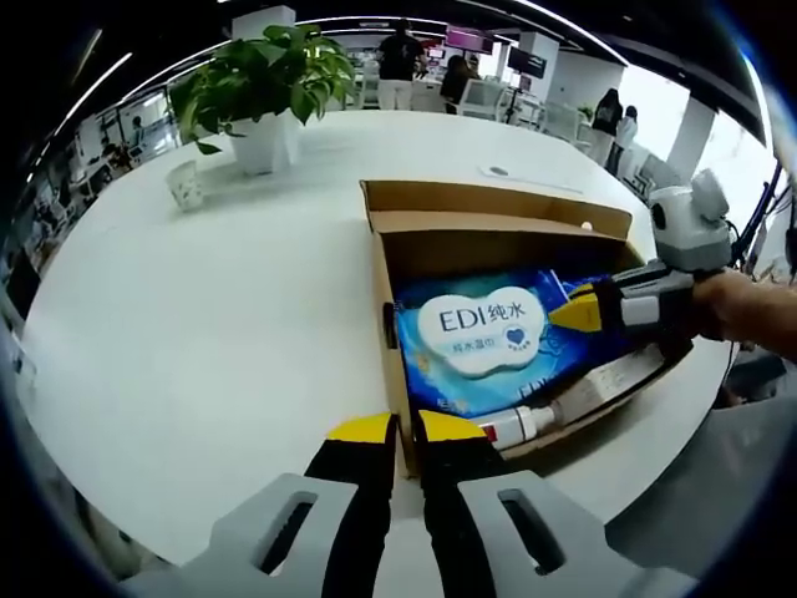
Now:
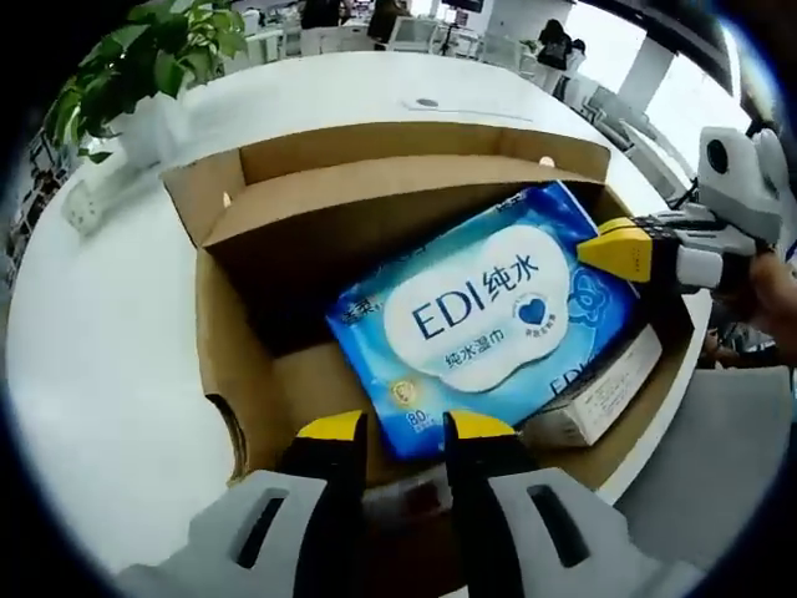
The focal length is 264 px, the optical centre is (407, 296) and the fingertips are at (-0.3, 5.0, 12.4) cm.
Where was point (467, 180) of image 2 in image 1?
[522, 228]
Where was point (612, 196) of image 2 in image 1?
[630, 249]
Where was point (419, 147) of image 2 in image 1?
[490, 206]
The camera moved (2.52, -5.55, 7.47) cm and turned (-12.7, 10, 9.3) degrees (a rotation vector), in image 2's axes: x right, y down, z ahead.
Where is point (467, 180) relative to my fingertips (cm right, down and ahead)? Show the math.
Same point in image 1: (522, 228)
Lens distortion: too large to triangulate
Depth ≈ 13.1 cm
Right of the camera ≈ 3.3 cm
Down from the camera ≈ -6.3 cm
From the fingertips = (right, down, depth) - fingertips = (3.3, -6.3, 13.1) - (-0.3, 5.0, 12.4) = (3.6, -11.3, 0.7) cm
Would closing now pinch that exact spot? no
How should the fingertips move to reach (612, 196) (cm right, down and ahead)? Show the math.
Same point in image 1: (630, 249)
Lens distortion: too large to triangulate
Depth ≈ 16.5 cm
Right of the camera ≈ 17.8 cm
Down from the camera ≈ -8.7 cm
From the fingertips = (right, down, depth) - fingertips = (17.8, -8.7, 16.5) - (-0.3, 5.0, 12.4) = (18.1, -13.7, 4.1) cm
Would closing now pinch that exact spot? no
